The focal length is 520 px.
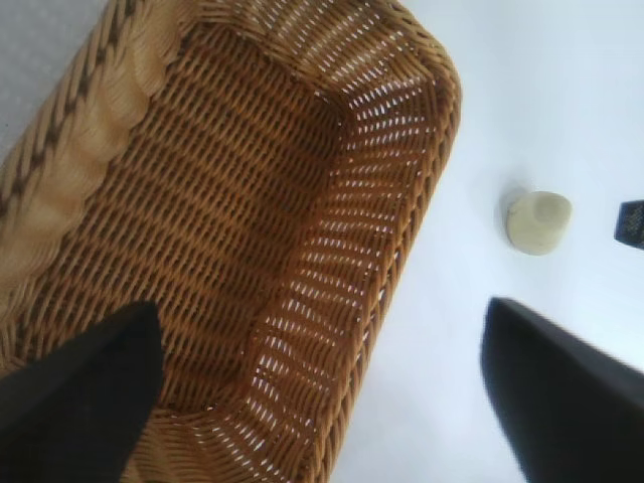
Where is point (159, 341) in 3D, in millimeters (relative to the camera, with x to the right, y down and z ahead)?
(-40, 27, 124)

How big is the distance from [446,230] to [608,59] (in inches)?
11.65

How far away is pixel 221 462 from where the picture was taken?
0.888ft

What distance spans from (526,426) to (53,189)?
0.198 m

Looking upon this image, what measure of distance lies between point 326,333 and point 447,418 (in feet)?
0.655

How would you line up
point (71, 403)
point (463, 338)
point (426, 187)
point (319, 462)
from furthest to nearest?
point (463, 338) → point (426, 187) → point (319, 462) → point (71, 403)

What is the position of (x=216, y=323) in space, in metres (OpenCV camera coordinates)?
(-0.067, 0.058, 0.313)

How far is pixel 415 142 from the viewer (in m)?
0.311

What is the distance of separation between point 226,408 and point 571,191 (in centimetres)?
39.2

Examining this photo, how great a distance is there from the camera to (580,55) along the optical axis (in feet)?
1.728

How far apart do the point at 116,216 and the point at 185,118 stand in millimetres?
69

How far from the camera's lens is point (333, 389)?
266mm

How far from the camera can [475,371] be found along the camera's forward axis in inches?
17.71

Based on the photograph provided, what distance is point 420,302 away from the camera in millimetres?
416

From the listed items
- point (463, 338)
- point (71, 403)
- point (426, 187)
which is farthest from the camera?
point (463, 338)

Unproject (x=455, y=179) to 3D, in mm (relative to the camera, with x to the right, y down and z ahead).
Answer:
(106, -40, 437)

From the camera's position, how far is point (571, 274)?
519mm

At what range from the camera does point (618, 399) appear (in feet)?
0.246

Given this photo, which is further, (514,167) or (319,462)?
(514,167)

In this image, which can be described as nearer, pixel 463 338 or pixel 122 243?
pixel 122 243

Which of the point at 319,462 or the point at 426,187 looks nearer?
the point at 319,462

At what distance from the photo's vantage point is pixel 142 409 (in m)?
0.112

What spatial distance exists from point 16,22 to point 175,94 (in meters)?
0.089
